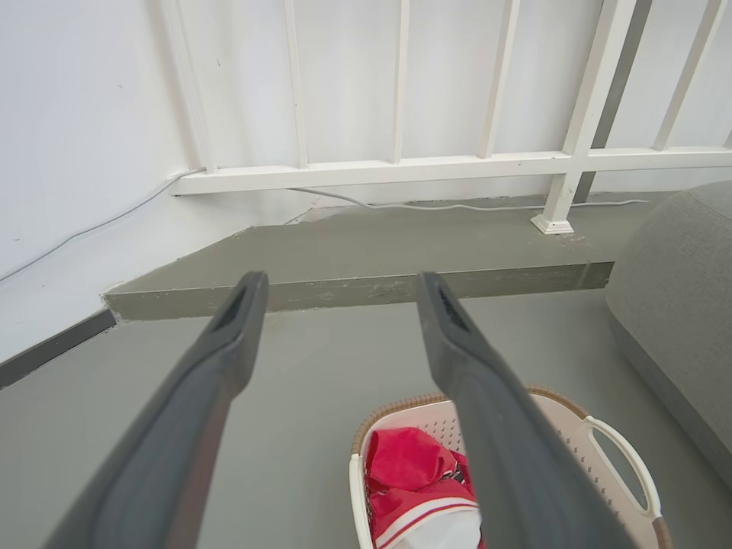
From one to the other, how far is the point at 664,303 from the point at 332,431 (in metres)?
0.503

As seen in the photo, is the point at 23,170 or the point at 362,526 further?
the point at 23,170

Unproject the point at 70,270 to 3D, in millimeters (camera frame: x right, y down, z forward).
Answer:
(-544, -7, 628)

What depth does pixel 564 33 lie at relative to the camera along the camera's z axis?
88.9cm

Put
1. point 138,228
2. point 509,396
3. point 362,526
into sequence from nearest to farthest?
point 509,396 → point 362,526 → point 138,228

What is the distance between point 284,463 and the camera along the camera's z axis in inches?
20.86

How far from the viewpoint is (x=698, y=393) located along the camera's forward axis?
501 mm

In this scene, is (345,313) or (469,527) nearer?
(469,527)

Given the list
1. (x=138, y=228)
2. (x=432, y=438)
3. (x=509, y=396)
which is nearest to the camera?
(x=509, y=396)

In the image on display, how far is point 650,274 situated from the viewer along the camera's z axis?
568mm

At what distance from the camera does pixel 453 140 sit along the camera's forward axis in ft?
3.319

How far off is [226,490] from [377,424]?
0.787 feet

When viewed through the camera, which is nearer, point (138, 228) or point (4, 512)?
point (4, 512)

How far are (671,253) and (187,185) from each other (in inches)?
31.98

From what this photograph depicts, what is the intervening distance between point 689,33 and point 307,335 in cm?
110.3

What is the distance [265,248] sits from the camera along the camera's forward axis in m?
0.849

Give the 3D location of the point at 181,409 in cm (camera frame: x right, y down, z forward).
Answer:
(-3.3, 2.5, 6.5)

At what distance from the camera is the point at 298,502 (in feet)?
1.611

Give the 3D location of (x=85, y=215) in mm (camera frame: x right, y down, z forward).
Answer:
(-502, -106, 612)

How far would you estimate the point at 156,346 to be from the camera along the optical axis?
697mm

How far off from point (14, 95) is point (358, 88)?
681mm

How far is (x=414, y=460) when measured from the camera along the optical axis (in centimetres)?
44.2

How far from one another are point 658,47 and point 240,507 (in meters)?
1.259
